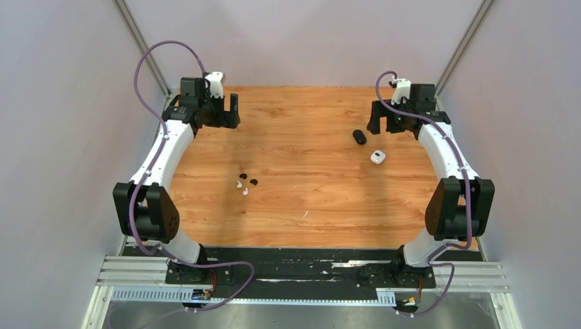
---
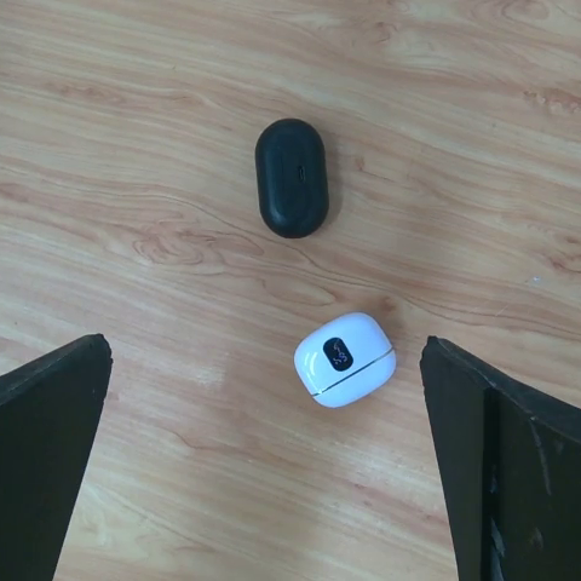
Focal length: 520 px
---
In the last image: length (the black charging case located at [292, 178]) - 7 centimeters
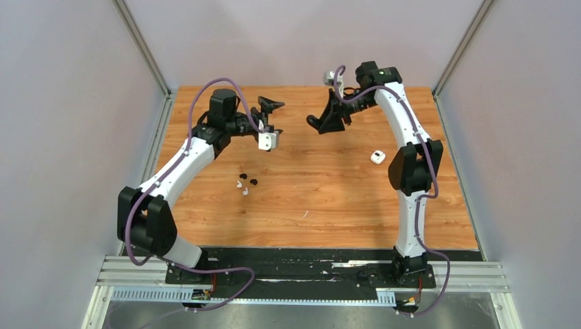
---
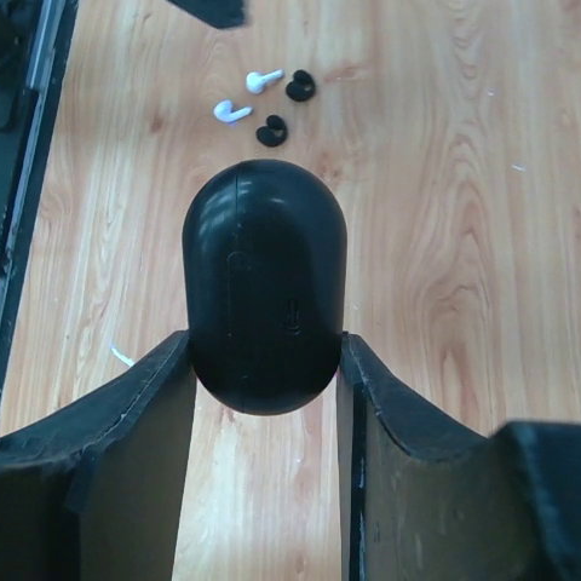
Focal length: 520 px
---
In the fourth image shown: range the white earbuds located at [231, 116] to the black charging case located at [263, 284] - 36 centimeters
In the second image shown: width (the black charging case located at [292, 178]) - 4 centimeters
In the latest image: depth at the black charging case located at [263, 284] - 12 centimeters
